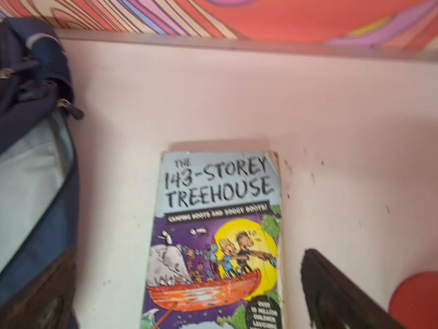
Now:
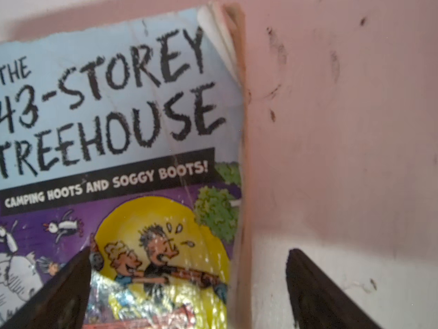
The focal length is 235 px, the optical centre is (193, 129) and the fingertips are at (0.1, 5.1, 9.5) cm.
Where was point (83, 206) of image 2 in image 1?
[209, 222]
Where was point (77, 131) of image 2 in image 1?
[210, 189]
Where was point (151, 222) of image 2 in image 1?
[241, 230]
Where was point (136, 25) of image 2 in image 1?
[239, 153]
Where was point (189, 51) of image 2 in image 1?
[260, 164]
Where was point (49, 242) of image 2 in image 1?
[190, 238]
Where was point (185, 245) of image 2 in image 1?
[257, 240]
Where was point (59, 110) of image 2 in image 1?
[202, 180]
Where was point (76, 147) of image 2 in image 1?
[208, 196]
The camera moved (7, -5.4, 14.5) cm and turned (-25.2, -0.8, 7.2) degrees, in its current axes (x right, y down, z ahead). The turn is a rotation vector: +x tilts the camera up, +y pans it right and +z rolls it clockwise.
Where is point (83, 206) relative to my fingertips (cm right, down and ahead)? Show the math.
In image 1: (209, 222)
Lens distortion: small
Without the rotation = (209, 222) rotated by (25.2, 0.8, -7.2) degrees = (216, 112)
Shift in x = 216 − 83 = 133 px
Pixels from centre = 216 − 193 = 23 px
Depth = (focal length × move right − pixels from centre × move ahead) / shift = (235 × 7 − 23 × 14.5) / 133 = (1645 − 333.5) / 133 = 1311.5 / 133 = 9.9 cm
Right of the camera ≈ -4.6 cm
Down from the camera ≈ 3.0 cm
From the fingertips = (right, down, depth) − fingertips = (-4.6, 3.0, 9.9) − (0.1, 5.1, 9.5) = (-4.7, -2.1, 0.4) cm
Is that point where the fingertips would close? maybe
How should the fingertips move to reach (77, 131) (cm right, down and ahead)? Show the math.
In image 1: (210, 189)
Lens distortion: small
Without the rotation = (210, 189) rotated by (25.2, 0.8, -7.2) degrees = (214, 81)
Shift in x = 214 − 77 = 137 px
Pixels from centre = 214 − 193 = 21 px
Depth = (focal length × move right − pixels from centre × move ahead) / shift = (235 × 7 − 21 × 14.5) / 137 = (1645 − 304.5) / 137 = 1340.5 / 137 = 9.8 cm
Right of the camera = (x − centre x) × depth / focal length = (77 − 193) × 9.8 / 235 = -4.8 cm
Down from the camera = (y − centre y) × depth / focal length = (131 − 129) × 9.8 / 235 = 0.1 cm
From the fingertips = (right, down, depth) − fingertips = (-4.8, 0.1, 9.8) − (0.1, 5.1, 9.5) = (-4.9, -5.0, 0.3) cm
Is that point where the fingertips would close? no
